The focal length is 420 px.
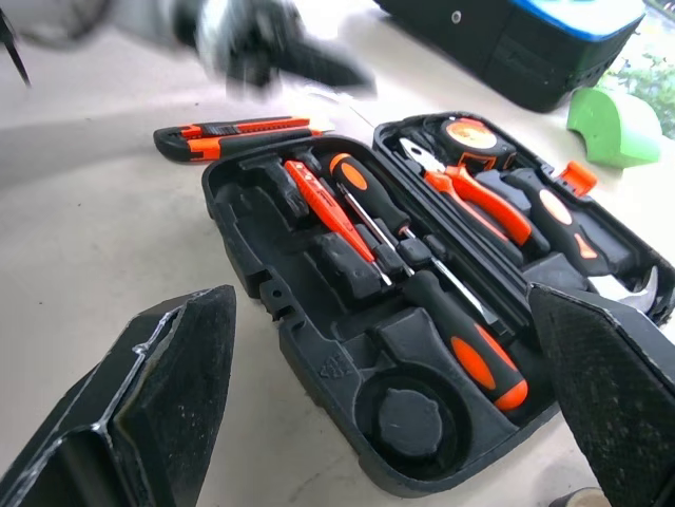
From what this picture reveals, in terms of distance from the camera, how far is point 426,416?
207 millimetres

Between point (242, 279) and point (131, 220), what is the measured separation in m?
0.095

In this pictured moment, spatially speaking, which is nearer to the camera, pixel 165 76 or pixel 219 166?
pixel 219 166

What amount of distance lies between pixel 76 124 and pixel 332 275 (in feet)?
0.825

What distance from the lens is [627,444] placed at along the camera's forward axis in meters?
0.066

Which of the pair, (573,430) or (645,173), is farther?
(645,173)

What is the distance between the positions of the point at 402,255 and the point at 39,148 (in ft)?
0.921

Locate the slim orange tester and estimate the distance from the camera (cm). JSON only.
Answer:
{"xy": [324, 209], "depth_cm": 28.3}

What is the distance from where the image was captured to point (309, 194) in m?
0.291

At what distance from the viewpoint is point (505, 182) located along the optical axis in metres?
0.346

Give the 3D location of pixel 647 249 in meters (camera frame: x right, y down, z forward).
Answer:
(0.241, -0.004, 0.312)

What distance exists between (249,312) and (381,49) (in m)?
0.430

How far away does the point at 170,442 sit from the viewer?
6.5 centimetres

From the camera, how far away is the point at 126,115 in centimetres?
35.2

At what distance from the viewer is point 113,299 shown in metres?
0.240

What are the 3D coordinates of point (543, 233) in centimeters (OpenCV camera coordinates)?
(16.1, -1.6, 31.2)

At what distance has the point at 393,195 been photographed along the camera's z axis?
313mm

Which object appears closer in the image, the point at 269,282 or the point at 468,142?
the point at 269,282
